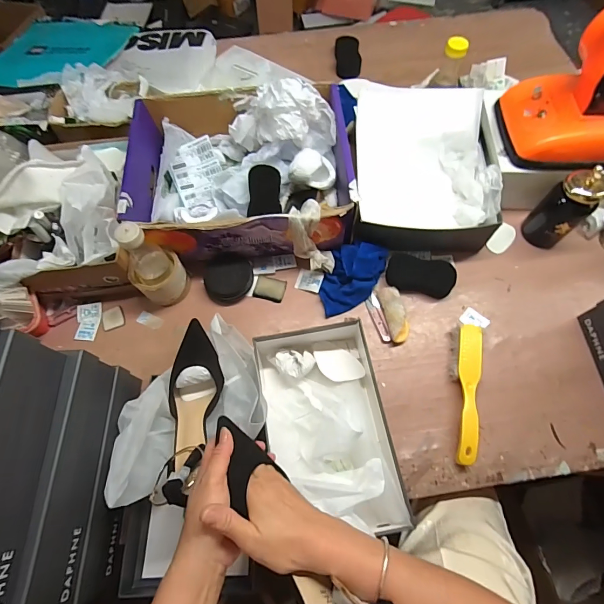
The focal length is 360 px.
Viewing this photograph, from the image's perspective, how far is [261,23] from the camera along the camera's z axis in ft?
6.402

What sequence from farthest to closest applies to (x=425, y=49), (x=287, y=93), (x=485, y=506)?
(x=425, y=49) → (x=287, y=93) → (x=485, y=506)

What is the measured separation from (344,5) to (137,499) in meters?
2.482

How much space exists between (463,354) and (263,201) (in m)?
0.455

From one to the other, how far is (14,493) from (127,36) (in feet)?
3.739

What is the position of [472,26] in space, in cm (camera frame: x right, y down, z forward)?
(46.9, -76.1, 99.9)

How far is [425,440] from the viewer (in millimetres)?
590

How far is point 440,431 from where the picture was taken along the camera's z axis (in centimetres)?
59.4

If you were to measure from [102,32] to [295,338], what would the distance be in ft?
3.473

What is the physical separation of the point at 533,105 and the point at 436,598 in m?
0.756

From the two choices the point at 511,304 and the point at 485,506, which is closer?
the point at 485,506

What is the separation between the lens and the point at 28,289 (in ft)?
2.120

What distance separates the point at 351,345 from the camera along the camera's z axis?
2.126 feet

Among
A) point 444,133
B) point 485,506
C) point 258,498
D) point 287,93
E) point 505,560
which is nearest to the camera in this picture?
point 258,498

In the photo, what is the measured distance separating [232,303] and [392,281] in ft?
1.029

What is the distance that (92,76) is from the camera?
80.1cm

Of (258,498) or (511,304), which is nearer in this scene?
(258,498)

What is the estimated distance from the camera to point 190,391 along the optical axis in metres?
0.590

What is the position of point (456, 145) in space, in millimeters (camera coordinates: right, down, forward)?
(309, -314, 725)

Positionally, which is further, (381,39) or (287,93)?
(381,39)

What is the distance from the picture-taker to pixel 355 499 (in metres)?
0.462

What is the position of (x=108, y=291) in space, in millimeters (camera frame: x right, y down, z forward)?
(-372, -20, 694)

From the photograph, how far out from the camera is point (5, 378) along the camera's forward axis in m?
0.370
